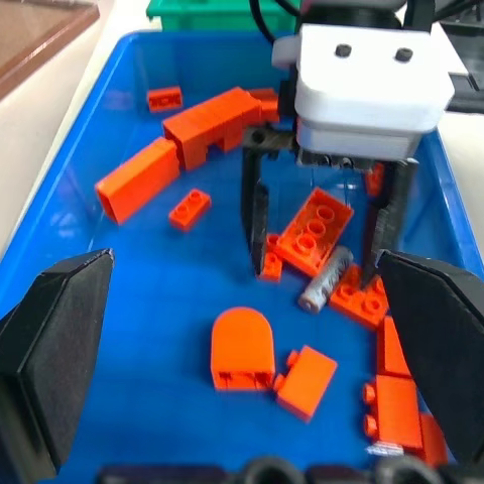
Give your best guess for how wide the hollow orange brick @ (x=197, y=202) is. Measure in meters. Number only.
0.016

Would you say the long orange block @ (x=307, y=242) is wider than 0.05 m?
Nope.

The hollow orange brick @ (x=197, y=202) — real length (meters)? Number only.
0.031

